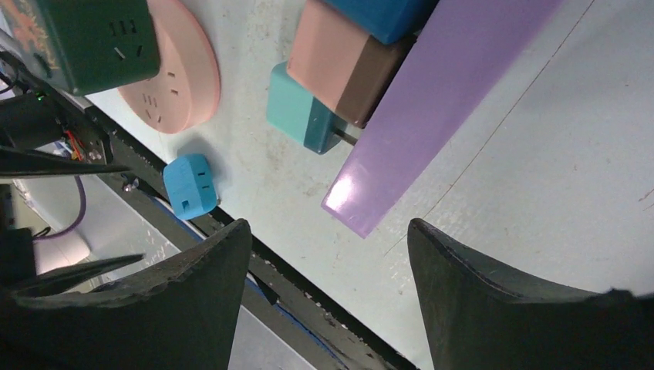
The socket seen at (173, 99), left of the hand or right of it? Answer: Left.
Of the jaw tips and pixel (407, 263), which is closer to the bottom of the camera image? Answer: Pixel (407, 263).
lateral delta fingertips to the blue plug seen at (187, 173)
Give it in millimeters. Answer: Left 130 millimeters.
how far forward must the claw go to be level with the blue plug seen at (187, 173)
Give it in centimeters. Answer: 12.0 centimeters.
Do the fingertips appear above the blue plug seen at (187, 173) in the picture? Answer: No.
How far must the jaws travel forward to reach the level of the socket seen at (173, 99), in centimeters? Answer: 12.1 centimeters.
